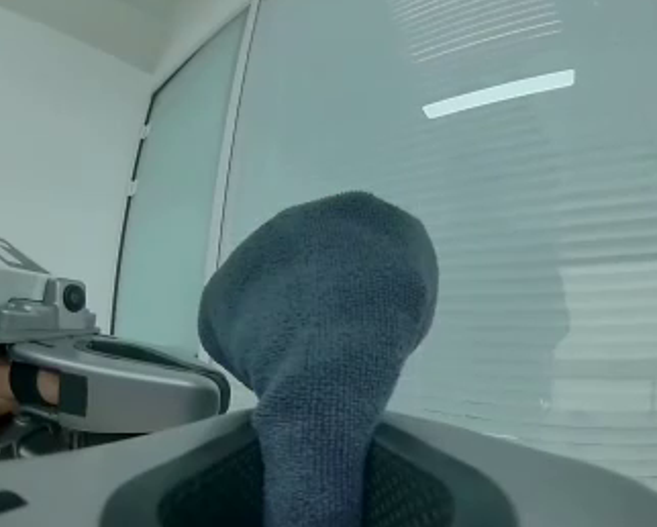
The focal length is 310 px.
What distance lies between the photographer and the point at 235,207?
0.810 meters

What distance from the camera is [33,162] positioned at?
41.49 inches

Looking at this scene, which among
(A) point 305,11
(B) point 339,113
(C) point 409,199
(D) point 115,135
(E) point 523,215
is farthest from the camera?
(D) point 115,135

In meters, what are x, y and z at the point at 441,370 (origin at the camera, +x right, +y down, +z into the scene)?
(0.175, 0.166, 0.451)

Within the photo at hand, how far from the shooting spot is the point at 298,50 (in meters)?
0.758

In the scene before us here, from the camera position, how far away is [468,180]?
46.0cm

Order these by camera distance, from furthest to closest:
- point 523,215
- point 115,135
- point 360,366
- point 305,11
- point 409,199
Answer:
point 115,135, point 305,11, point 409,199, point 523,215, point 360,366

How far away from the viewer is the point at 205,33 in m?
1.169

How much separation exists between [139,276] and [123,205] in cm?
53.3

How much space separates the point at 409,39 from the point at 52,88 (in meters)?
1.720

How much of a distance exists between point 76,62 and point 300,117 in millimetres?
1557

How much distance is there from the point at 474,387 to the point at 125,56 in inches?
89.08

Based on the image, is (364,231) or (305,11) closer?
(364,231)

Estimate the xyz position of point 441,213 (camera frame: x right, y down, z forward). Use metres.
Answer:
(0.184, -0.080, 0.482)

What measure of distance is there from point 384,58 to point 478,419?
70.0 centimetres

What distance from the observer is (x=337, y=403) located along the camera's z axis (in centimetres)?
7.3

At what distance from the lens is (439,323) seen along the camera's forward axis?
0.465 m

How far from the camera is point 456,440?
0.074 meters

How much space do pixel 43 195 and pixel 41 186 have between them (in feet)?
0.135

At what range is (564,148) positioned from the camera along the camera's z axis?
0.373m

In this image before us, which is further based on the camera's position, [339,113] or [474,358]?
[339,113]

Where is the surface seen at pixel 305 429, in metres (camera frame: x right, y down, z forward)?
(-0.005, 0.041, 0.070)

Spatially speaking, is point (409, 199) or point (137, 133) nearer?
point (409, 199)
